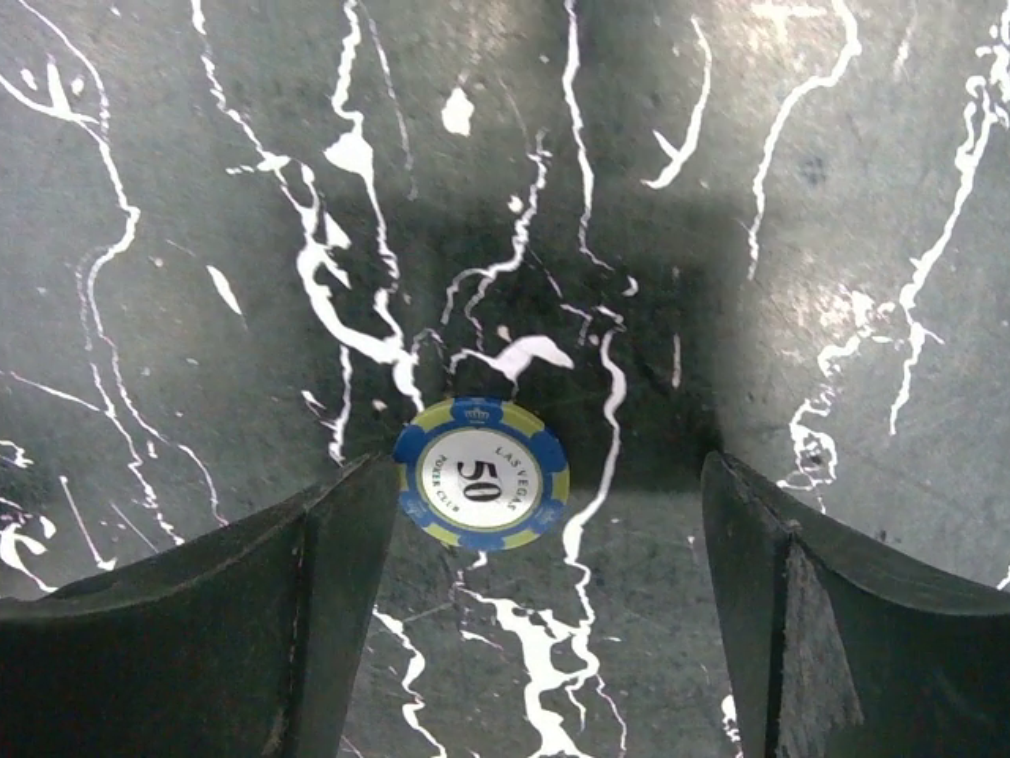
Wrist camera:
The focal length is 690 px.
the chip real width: 4 centimetres
